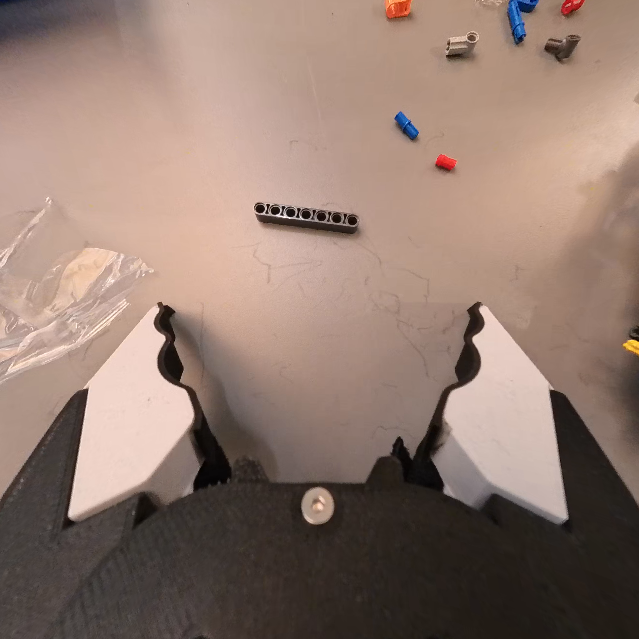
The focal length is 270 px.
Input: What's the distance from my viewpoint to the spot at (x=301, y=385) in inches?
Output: Approximately 5.3 inches.
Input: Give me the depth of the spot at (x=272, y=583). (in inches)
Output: Approximately 1.6 inches.
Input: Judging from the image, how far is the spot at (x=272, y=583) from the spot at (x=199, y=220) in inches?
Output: Approximately 6.0 inches.
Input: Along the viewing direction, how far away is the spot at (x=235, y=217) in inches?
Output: Approximately 5.8 inches.
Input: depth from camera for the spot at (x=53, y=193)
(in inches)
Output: Approximately 5.8 inches.
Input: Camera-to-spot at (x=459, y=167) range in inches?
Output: Approximately 5.9 inches.
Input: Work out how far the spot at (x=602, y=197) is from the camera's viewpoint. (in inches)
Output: Approximately 5.8 inches.
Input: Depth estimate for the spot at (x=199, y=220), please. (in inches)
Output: Approximately 5.8 inches.
